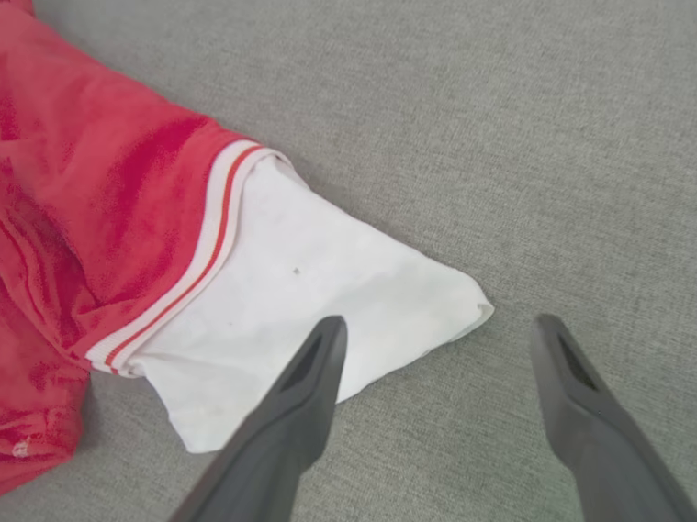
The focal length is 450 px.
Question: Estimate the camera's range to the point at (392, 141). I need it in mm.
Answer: 227 mm.

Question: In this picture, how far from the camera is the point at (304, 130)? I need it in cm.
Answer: 24.3 cm.

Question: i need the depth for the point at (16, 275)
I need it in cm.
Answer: 21.9 cm.

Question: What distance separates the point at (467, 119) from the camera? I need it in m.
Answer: 0.221 m.

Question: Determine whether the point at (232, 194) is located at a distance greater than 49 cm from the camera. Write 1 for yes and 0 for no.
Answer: 0

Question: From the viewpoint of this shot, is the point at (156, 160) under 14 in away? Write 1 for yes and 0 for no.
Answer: 1

